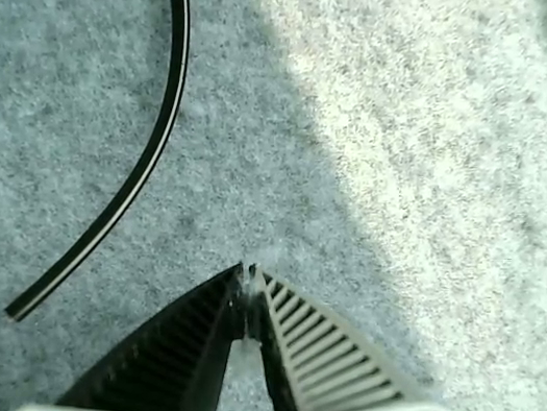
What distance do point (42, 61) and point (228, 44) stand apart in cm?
5.1

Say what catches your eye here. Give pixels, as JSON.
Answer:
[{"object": "black cable", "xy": [146, 162]}]

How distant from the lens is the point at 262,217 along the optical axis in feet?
0.503

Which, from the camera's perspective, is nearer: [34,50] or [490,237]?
[34,50]

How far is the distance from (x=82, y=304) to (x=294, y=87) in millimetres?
96

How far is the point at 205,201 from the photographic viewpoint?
148 mm

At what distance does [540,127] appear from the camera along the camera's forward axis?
0.163 metres

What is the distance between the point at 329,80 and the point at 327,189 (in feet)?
0.112

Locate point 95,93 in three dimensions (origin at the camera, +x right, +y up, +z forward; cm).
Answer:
(-5.0, 3.2, 13.3)

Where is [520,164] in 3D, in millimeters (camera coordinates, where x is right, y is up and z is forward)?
(85, 14, 165)

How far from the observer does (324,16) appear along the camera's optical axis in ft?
0.456

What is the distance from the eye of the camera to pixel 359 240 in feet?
0.532

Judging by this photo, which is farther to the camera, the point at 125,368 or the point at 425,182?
the point at 425,182

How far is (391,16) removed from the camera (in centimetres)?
14.3

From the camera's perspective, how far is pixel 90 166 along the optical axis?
0.138m

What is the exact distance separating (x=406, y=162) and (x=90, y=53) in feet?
0.335

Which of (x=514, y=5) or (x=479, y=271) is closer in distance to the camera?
(x=514, y=5)

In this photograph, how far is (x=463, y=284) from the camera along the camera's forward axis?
175 mm
